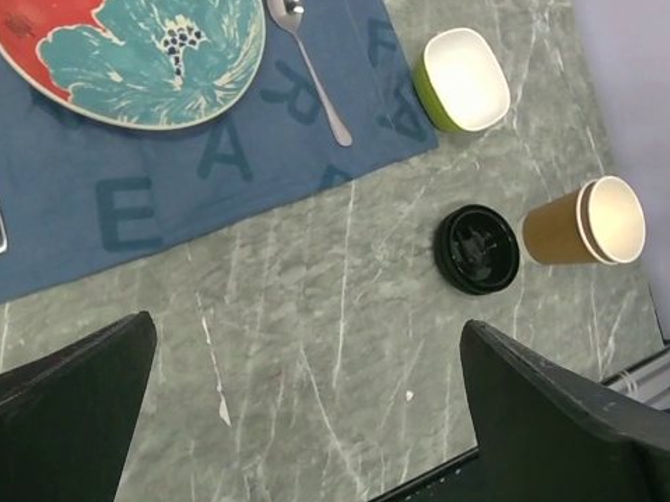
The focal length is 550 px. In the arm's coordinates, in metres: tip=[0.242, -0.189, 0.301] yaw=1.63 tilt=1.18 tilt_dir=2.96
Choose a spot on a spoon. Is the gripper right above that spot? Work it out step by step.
Spoon: pixel (283, 0)
Going straight down, the gripper lands at: (116, 364)
Gap right in the image ≈ 0.106 m
Gap up in the image ≈ 0.327 m
Image right, in the arm's axes = (cos(yaw), sin(yaw)) = (cos(1.63), sin(1.63)) = (-0.059, 0.998)
Image up, in the arm's axes = (-sin(yaw), cos(yaw)) = (-0.998, -0.059)
Move = gap right × image right + gap up × image up = 0.106 × (-0.059, 0.998) + 0.327 × (-0.998, -0.059) = (-0.333, 0.086) m
New position = tip + move = (0.242, -0.189) + (-0.333, 0.086) = (-0.091, -0.103) m
Length of the move = √((-0.333)² + 0.086²) = 0.344 m
Lined up (within 0.02 m)? 0.344 ≥ 0.02, so no
